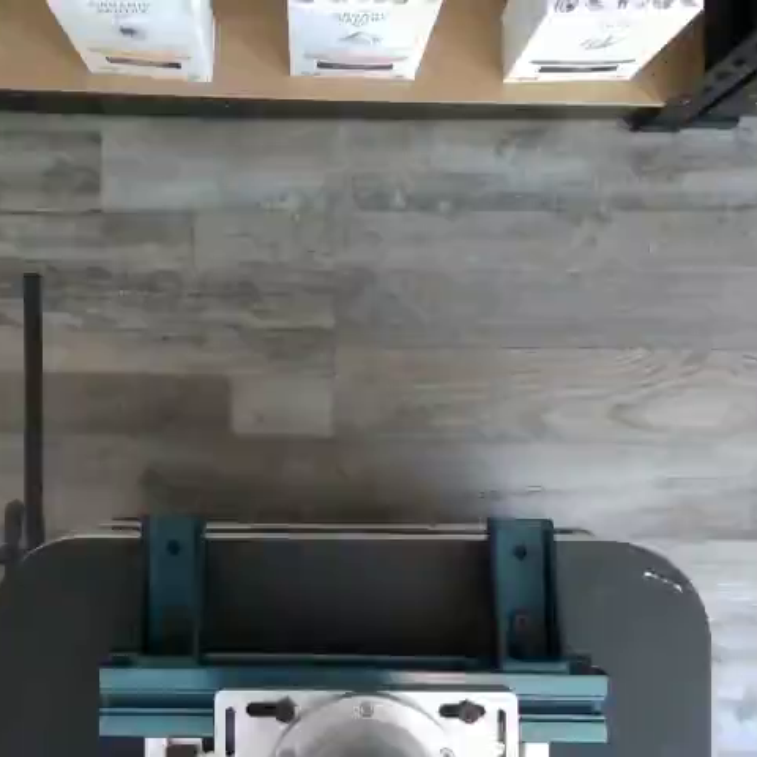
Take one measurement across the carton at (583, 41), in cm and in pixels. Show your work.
Physical size ~ 14.7 cm
Opposite edges: (503, 41), (669, 41)
Size in pixels = 669 - 503 = 166 px
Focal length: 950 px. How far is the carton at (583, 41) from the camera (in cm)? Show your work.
Distance = focal length * physical size / size in pixels = 950 * 14.7 / 166 = 84.1 cm
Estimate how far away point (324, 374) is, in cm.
99.0
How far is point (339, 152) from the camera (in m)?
0.99
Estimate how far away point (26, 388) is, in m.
1.00
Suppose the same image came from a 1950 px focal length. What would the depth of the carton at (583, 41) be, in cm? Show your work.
Distance = focal length * physical size / size in pixels = 1950 * 14.7 / 166 = 172.7 cm
